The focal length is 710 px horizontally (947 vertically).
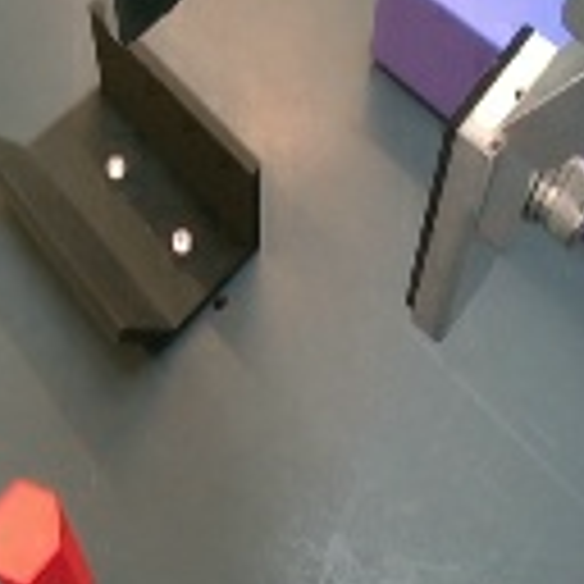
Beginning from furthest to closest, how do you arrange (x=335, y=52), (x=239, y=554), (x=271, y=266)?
(x=335, y=52), (x=271, y=266), (x=239, y=554)

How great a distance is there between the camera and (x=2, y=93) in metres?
0.393

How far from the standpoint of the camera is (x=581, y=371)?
13.38 inches

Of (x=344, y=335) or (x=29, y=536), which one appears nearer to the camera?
(x=29, y=536)

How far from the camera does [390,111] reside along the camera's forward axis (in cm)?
40.3

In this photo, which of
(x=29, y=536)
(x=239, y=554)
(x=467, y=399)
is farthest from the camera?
(x=467, y=399)

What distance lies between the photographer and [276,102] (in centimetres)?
40.1

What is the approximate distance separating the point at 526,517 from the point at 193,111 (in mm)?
200

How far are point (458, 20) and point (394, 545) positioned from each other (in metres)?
0.194

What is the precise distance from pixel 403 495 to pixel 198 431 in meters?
0.092

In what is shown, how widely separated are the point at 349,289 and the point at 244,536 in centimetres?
10.6

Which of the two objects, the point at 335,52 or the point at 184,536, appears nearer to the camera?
the point at 184,536

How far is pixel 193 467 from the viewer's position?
30.9cm

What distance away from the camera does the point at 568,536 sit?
0.307m

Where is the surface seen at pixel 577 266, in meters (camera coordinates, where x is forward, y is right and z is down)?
(0.365, 0.142, -0.010)

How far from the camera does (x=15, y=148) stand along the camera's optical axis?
14.09 inches

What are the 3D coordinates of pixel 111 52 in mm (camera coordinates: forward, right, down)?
(359, -93, -93)

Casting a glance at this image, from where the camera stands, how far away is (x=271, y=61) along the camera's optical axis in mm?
414

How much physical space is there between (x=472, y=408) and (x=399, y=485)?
0.046m

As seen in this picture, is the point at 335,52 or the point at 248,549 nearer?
the point at 248,549

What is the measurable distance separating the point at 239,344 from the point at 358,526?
83 millimetres

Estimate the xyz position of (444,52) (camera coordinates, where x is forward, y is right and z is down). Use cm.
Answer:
(37.5, 7.9, -9.4)

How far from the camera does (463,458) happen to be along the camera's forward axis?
0.319 meters
